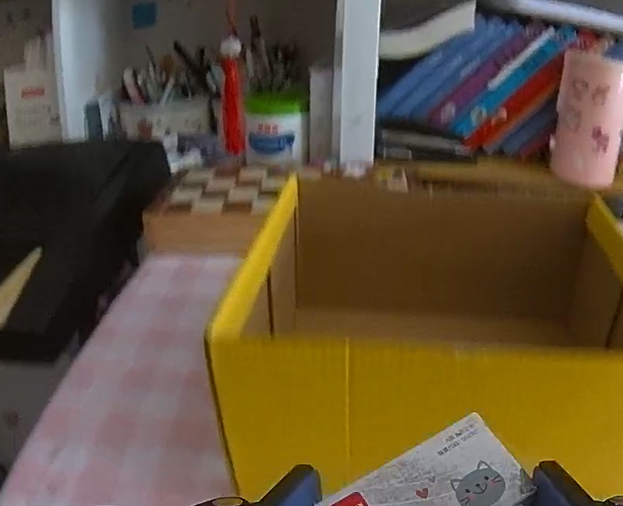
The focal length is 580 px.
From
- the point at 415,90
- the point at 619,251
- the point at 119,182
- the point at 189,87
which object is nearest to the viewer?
the point at 619,251

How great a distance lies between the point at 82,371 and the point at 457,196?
12.48 inches

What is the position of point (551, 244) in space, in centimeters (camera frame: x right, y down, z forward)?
(18.6, -0.9, 42.5)

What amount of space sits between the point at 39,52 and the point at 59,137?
14.5 cm

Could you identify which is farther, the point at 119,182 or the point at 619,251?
the point at 119,182

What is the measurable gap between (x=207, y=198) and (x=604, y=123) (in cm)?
46.4

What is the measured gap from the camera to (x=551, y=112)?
69.8cm

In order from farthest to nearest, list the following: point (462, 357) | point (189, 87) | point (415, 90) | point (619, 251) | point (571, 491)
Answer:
point (189, 87) > point (415, 90) > point (619, 251) > point (462, 357) > point (571, 491)

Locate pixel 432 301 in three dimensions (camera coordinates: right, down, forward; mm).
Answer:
(98, 39, 464)

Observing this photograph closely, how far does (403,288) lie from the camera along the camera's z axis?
46.3 centimetres

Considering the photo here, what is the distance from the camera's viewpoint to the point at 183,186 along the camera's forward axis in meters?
0.629

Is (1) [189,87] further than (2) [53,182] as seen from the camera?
Yes

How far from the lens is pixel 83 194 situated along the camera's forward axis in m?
0.625

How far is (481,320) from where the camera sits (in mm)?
458

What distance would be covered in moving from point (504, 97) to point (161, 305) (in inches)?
19.55

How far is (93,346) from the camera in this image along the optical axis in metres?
0.449

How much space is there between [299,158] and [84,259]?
1.093 ft

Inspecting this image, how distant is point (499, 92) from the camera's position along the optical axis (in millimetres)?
703

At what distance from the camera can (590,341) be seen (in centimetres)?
38.2

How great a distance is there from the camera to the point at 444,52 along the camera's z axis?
2.288ft

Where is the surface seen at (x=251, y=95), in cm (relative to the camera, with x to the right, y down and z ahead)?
(-8.9, -22.1, 79.3)

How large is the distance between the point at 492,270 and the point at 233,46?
39.7 centimetres
